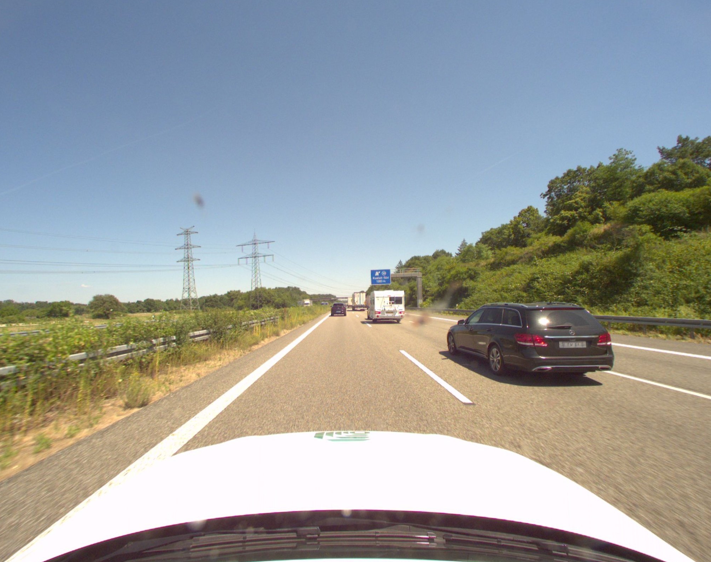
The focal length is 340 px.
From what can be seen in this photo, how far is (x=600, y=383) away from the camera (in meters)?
6.32

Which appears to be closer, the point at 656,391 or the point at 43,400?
the point at 43,400

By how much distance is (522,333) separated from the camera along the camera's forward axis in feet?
20.7

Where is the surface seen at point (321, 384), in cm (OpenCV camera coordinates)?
(-67, 192, 632)

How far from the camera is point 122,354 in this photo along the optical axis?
6.69 meters

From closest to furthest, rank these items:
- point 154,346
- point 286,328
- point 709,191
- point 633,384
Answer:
point 633,384, point 154,346, point 286,328, point 709,191

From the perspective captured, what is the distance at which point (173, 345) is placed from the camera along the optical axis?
8.73 metres

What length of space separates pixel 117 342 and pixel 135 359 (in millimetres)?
549

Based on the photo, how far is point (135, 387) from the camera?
19.7ft

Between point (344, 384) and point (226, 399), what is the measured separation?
83.8 inches

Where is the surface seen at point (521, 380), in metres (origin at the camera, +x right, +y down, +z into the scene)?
(2.94, 1.76, 6.18)

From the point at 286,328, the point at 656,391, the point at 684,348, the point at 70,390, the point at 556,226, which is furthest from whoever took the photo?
the point at 556,226

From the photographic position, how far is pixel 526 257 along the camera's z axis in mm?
46454

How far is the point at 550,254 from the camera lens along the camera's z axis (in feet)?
134

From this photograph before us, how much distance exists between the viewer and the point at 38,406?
14.5 ft

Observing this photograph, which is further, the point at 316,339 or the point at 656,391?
the point at 316,339

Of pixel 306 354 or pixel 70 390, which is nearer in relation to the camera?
pixel 70 390

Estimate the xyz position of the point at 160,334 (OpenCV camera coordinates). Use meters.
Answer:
(-4.79, 1.29, 8.06)

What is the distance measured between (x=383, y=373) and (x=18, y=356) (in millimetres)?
6090

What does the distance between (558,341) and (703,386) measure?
306cm

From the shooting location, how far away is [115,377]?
5.89 metres

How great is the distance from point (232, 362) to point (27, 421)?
522 centimetres

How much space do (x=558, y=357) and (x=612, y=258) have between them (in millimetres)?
23755
